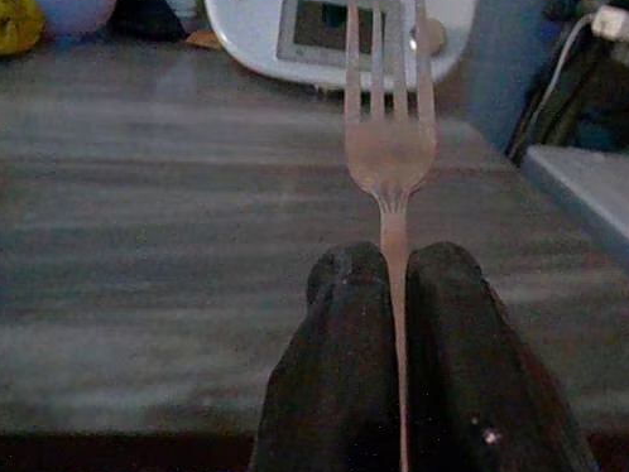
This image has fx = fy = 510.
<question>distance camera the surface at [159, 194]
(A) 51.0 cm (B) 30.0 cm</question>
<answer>(B)</answer>
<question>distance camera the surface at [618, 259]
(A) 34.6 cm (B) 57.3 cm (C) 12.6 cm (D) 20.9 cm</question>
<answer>(A)</answer>
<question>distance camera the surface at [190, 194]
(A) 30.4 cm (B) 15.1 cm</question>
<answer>(A)</answer>
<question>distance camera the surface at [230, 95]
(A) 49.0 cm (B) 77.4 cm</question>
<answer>(A)</answer>
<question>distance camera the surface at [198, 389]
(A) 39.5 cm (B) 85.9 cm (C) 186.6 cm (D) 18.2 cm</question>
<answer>(D)</answer>
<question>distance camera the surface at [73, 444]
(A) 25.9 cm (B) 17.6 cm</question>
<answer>(B)</answer>
